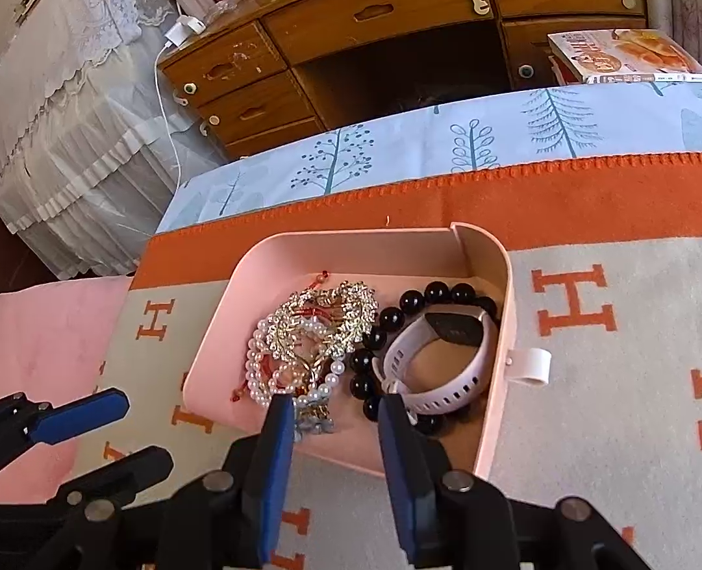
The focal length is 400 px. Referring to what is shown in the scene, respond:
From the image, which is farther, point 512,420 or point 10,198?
point 10,198

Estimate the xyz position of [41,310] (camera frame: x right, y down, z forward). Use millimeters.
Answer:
(-810, 58, 810)

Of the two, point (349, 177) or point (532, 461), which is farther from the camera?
point (349, 177)

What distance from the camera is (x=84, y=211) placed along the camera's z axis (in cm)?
130.5

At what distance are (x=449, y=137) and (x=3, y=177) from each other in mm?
2088

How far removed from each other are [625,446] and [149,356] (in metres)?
0.366

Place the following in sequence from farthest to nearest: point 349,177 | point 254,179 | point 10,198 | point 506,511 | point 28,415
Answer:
point 10,198 → point 254,179 → point 349,177 → point 28,415 → point 506,511

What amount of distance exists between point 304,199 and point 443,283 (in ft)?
0.554

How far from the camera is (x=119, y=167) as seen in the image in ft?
3.656

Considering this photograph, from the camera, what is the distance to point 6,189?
1.356 metres

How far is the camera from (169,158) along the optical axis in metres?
1.070

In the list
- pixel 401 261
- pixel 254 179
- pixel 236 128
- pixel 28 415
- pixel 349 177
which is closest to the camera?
pixel 28 415

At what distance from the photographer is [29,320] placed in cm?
83.2

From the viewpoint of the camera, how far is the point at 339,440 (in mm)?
213

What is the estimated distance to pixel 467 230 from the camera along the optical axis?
7.87 inches

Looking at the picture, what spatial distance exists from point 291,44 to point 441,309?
846 millimetres

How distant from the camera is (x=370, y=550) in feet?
0.566

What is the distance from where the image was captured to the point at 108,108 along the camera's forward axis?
903mm

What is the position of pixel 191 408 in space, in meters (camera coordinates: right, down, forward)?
(-0.095, 0.073, 0.215)

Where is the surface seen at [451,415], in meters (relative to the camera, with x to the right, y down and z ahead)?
(0.052, 0.067, 0.193)

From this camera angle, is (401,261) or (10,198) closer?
(401,261)

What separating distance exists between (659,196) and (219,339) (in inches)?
12.42

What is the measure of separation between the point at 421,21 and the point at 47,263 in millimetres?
2271
